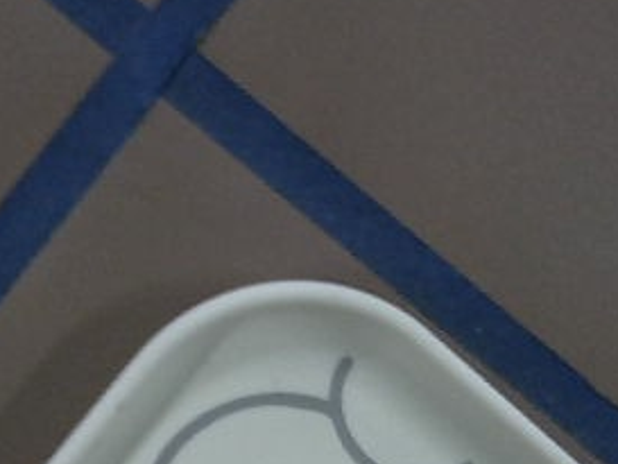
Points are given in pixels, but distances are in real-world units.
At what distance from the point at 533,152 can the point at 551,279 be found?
0.076 feet

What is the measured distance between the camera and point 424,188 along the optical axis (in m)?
0.19

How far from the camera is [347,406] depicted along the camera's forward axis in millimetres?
183

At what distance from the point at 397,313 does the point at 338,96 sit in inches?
1.55

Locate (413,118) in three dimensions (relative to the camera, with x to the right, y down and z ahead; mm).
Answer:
(18, -20, 188)

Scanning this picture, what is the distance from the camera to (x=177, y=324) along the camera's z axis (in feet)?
0.56

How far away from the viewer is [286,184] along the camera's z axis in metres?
0.18

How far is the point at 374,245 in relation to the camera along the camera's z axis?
0.19 metres

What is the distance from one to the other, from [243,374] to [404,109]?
0.05 metres

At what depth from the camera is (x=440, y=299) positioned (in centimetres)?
18.9

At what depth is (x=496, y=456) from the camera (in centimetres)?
18.7

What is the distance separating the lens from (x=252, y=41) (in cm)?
18.3

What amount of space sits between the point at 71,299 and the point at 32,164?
2.4 centimetres

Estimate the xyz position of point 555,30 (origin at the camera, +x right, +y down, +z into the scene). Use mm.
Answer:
(44, -36, 192)

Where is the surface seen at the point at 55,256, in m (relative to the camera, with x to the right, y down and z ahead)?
(-0.043, 0.004, 0.177)

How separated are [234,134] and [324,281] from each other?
0.098 ft

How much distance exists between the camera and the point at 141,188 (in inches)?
7.06

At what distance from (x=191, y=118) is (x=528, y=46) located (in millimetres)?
61
